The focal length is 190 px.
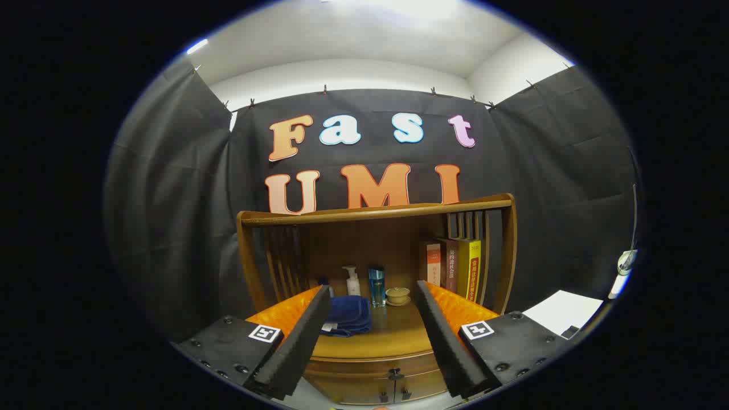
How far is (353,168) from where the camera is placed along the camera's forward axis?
90.6 cm

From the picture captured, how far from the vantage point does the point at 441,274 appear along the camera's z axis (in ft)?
1.663

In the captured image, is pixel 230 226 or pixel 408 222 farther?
pixel 230 226

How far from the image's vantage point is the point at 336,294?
0.625 m

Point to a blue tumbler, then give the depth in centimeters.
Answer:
(376, 286), 58.1 centimeters

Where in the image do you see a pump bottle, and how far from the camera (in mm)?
(352, 281), 596 mm

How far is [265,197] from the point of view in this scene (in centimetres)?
87.4

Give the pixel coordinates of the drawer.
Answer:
[373, 382]

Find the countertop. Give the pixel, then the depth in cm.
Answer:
(393, 336), 39.1 cm

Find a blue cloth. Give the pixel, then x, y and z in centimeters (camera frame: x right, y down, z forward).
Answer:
(349,316), at (-5.5, 32.5, 43.3)

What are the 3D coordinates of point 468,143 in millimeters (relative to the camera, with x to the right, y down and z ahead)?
(647, -516, 1019)

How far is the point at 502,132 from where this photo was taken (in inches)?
42.09

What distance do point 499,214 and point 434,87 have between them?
4.065 ft

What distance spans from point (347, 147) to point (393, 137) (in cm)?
27.0

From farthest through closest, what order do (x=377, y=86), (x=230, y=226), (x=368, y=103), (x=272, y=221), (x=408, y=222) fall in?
(x=377, y=86)
(x=368, y=103)
(x=230, y=226)
(x=408, y=222)
(x=272, y=221)

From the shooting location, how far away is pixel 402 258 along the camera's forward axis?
0.647m

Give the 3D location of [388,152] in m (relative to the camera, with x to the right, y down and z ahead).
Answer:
(0.103, -0.369, 0.947)

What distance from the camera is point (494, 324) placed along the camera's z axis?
59 mm

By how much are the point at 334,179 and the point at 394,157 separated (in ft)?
1.130

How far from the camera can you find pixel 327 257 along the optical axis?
0.632 meters

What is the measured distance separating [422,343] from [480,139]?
1352mm

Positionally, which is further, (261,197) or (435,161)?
(435,161)

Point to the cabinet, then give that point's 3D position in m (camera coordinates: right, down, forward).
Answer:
(250, 256), at (-0.219, 0.093, 0.284)
